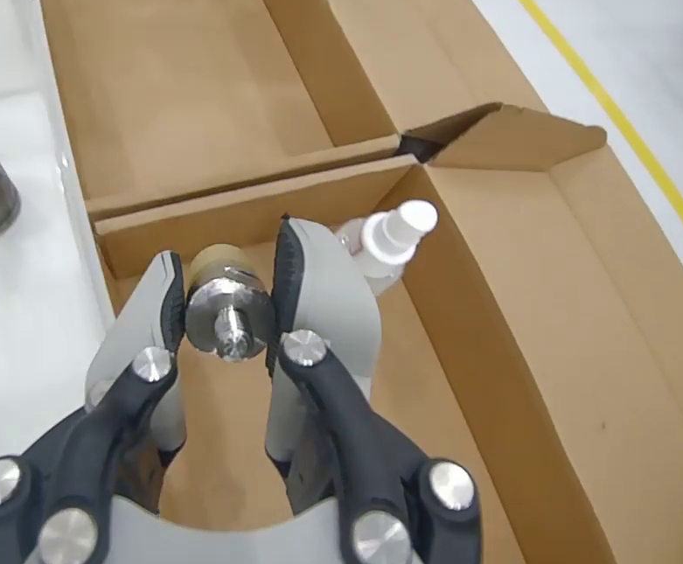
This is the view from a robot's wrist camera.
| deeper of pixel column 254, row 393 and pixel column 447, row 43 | pixel column 447, row 43 |
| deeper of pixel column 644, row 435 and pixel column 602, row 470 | pixel column 644, row 435 |
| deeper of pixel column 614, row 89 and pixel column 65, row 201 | pixel column 614, row 89 |
